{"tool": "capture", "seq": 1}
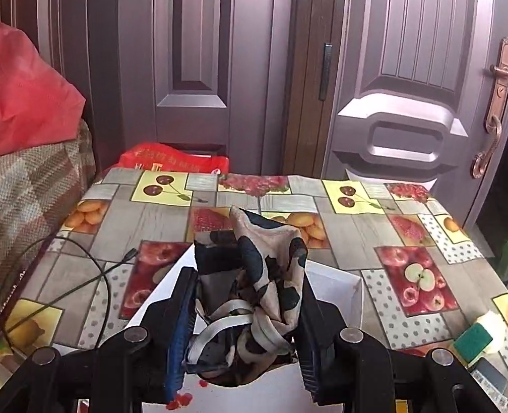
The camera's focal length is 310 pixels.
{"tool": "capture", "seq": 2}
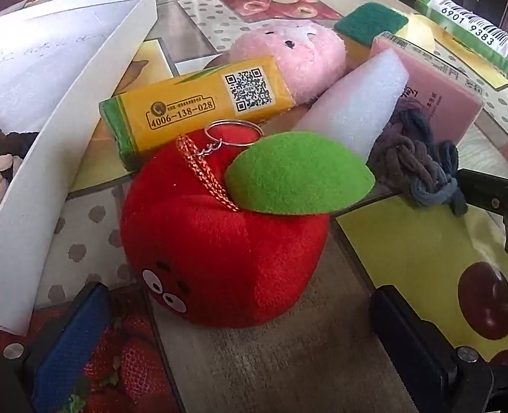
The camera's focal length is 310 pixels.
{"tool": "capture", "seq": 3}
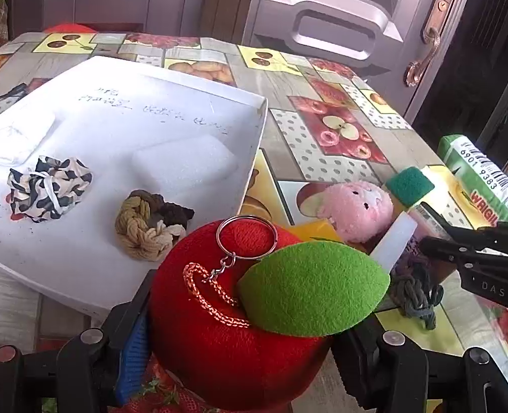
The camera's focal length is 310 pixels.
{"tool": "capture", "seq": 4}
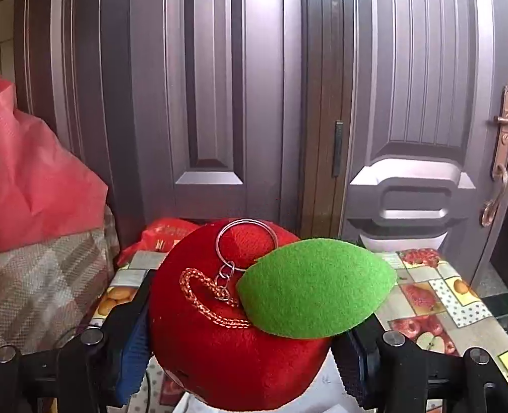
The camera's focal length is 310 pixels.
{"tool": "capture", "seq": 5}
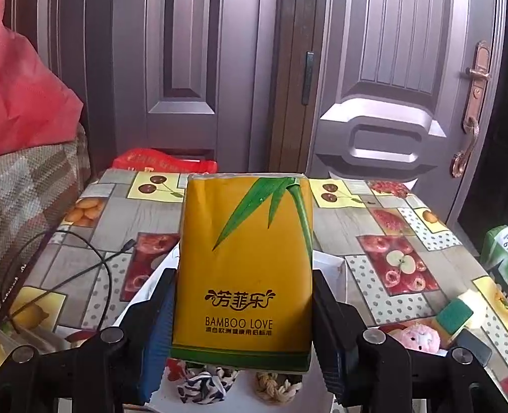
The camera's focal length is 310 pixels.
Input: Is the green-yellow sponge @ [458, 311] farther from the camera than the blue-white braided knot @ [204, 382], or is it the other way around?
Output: the green-yellow sponge
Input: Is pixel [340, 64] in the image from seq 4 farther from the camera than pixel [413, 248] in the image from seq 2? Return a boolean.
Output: true
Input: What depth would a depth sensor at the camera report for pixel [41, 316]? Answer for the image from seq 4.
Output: ~18.2 inches
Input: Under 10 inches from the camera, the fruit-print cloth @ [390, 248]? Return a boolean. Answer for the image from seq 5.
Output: false
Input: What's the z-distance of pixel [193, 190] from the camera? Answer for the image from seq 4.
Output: ~37.6 inches
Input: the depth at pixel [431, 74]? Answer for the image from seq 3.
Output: ~38.6 inches
